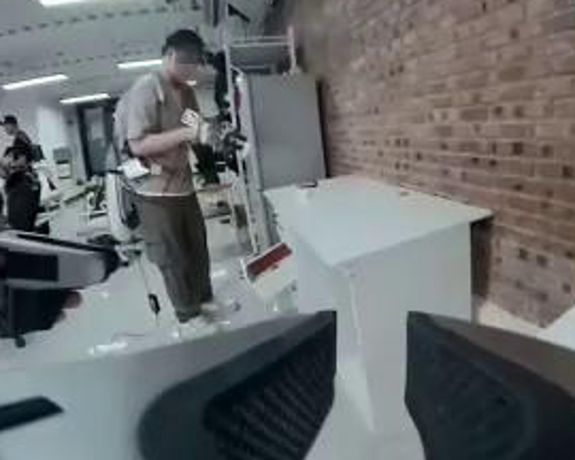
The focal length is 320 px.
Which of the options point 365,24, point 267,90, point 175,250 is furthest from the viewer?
point 267,90

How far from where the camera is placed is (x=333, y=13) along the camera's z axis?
1.76 meters

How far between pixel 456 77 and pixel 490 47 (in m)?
0.19

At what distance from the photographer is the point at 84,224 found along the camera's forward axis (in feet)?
10.07

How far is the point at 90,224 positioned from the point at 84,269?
3.24m

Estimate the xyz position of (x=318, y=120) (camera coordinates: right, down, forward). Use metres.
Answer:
(0.206, -0.794, 2.259)

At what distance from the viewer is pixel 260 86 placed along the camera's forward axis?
209.6cm

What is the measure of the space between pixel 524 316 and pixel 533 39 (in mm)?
906

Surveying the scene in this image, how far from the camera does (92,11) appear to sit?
3.30m

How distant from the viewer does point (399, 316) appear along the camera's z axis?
98.7 centimetres

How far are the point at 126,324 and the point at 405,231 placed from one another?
6.851 ft

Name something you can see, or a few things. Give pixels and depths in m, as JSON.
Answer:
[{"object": "brick wall", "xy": [431, 18], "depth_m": 0.949}]

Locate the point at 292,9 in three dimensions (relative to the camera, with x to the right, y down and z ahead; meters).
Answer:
(-0.044, -1.975, 2.523)

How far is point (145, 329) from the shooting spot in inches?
86.67

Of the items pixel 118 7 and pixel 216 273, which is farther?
pixel 118 7

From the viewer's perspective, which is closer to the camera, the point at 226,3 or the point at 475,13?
the point at 475,13

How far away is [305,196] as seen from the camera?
1.64 metres

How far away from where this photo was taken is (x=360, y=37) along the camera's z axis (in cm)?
149.9
